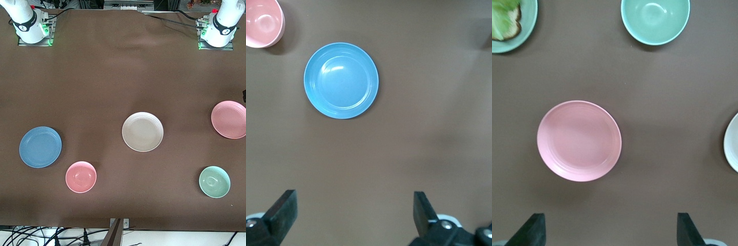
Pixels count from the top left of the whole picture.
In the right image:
<question>so is the green bowl at (655, 15) left of the tool tip or what</question>
<answer>no</answer>
<question>How far forward until the jaws are level with the green bowl at (655, 15) in m? Answer in a sentence.</question>
<answer>I'd say 0.334 m.</answer>
<question>in the cam frame, jaws up or down toward the green bowl at (655, 15)
Answer in a sentence.</question>
<answer>Nudge it up.</answer>
